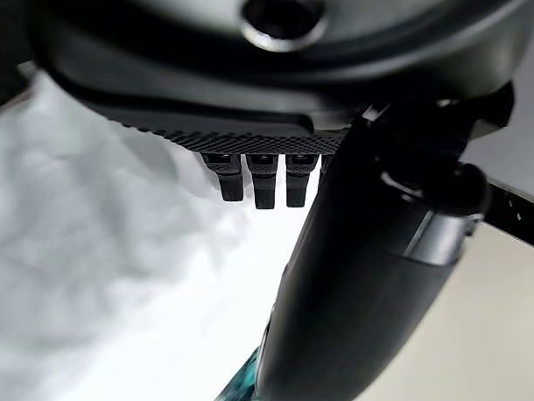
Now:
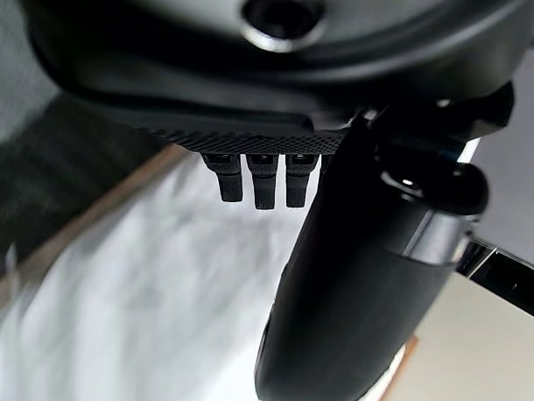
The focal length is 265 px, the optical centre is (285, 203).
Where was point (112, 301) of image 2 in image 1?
hidden
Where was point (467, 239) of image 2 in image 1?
on the gripper
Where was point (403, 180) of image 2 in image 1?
on the gripper
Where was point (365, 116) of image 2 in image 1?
on the gripper
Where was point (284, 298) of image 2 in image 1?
on the gripper
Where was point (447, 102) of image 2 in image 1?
on the gripper
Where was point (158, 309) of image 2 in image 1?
hidden
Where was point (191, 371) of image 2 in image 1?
hidden
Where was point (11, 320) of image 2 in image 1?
hidden
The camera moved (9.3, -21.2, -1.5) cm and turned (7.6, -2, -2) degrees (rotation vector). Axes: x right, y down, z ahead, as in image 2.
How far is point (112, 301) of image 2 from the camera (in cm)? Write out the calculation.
In image 1: hidden, so can't triangulate
Depth ≈ 25.9 cm
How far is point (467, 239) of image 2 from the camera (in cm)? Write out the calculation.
In image 1: it moves with the camera, so can't triangulate
Depth ≈ 5.2 cm
